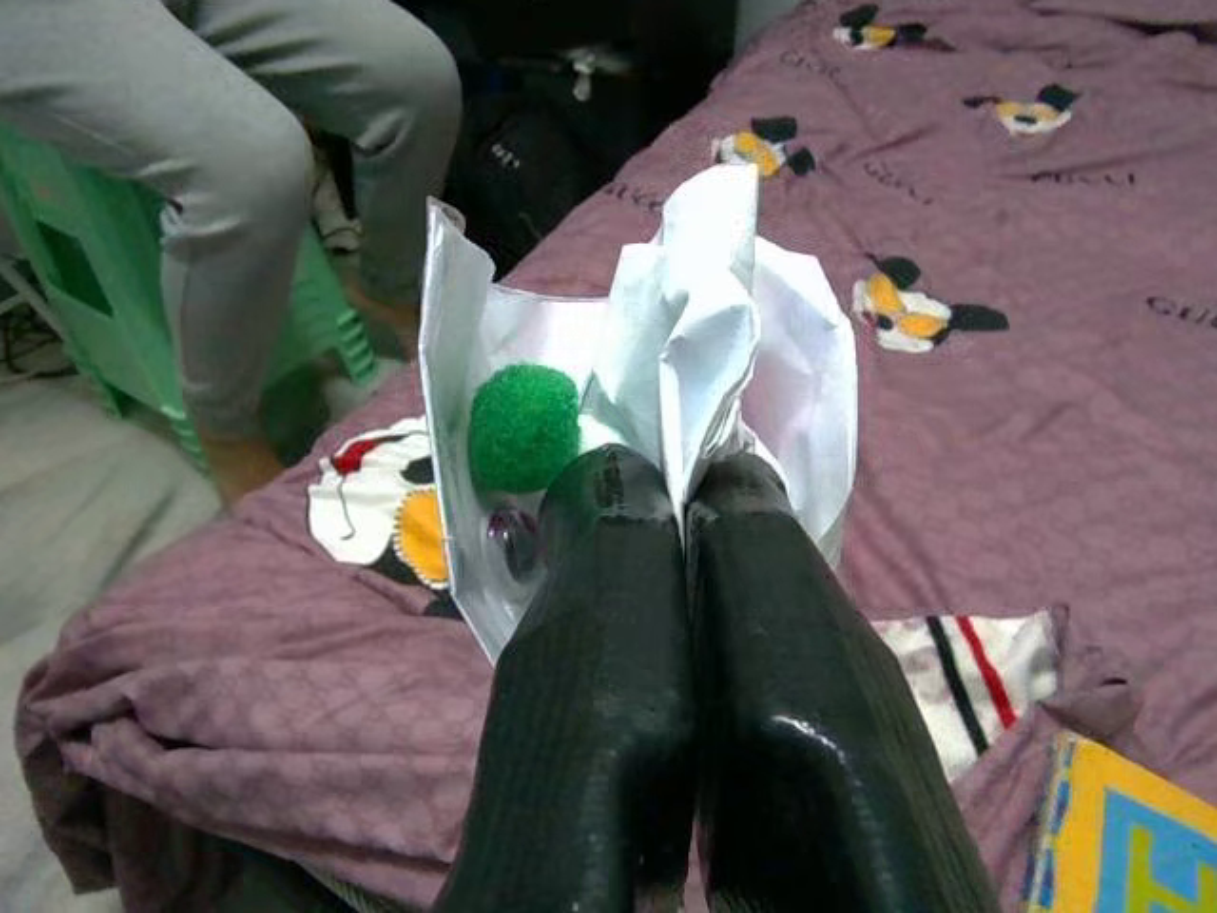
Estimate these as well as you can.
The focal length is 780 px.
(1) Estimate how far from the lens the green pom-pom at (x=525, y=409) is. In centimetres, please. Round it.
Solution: Depth: 10 cm.
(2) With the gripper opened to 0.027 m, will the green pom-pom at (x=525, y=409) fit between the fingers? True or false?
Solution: true
